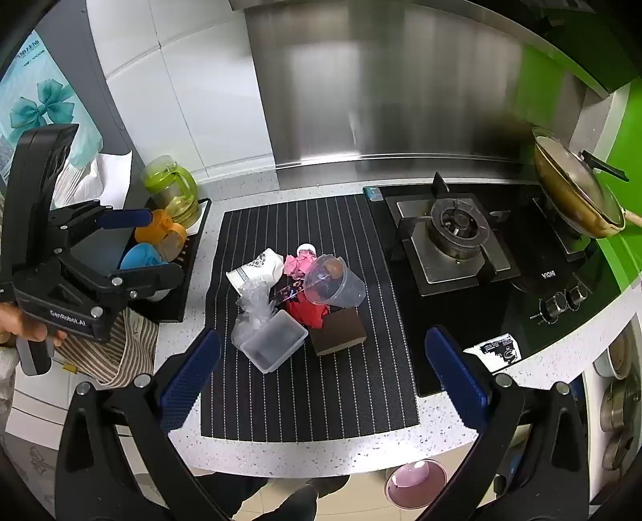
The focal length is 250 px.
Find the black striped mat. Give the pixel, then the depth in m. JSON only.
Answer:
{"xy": [312, 400], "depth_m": 0.287}

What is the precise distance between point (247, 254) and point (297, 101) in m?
0.298

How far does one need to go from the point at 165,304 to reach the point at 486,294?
55.8 cm

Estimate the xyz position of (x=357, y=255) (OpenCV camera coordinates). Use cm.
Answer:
(6.1, -0.8, 41.6)

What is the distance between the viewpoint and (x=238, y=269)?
0.369 metres

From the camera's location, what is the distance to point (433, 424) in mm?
250

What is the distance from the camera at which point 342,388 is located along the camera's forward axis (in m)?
0.294

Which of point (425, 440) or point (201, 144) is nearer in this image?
point (425, 440)

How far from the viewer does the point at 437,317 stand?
0.333m

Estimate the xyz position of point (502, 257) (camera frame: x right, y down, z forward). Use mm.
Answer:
(342, -4, 375)

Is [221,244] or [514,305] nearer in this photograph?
[514,305]

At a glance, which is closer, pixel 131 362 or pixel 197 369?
pixel 197 369

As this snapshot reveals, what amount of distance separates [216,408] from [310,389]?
141 mm

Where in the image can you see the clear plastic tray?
[275, 344]

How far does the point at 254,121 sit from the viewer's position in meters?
0.403

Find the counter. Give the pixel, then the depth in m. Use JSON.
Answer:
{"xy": [401, 453], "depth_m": 0.233}

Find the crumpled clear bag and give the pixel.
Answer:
(252, 309)

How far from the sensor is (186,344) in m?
0.339

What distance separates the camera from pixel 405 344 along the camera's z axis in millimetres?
321

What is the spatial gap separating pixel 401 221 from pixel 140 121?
0.542 metres

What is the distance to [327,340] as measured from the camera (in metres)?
0.310
